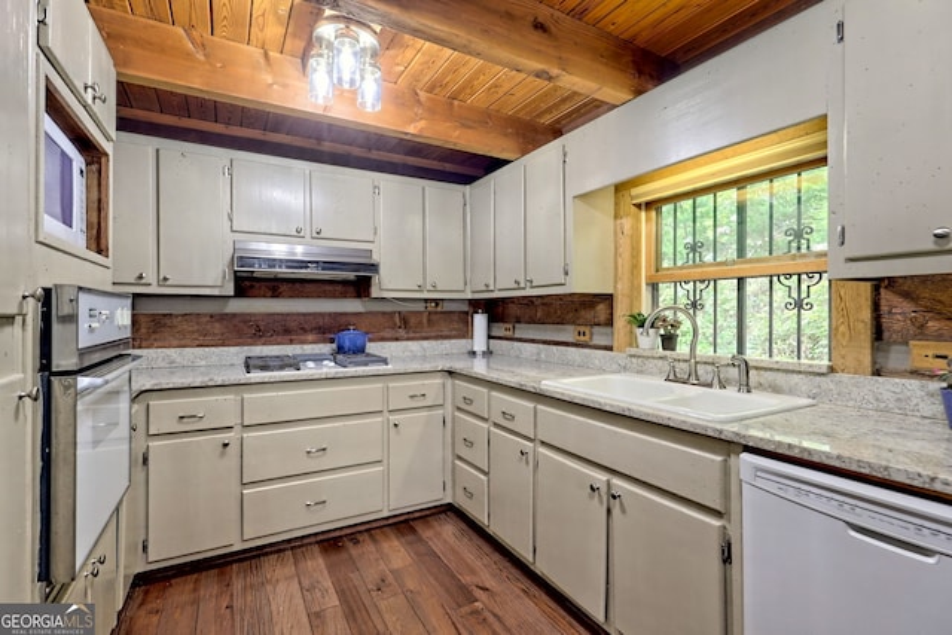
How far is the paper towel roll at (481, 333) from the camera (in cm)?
343.6
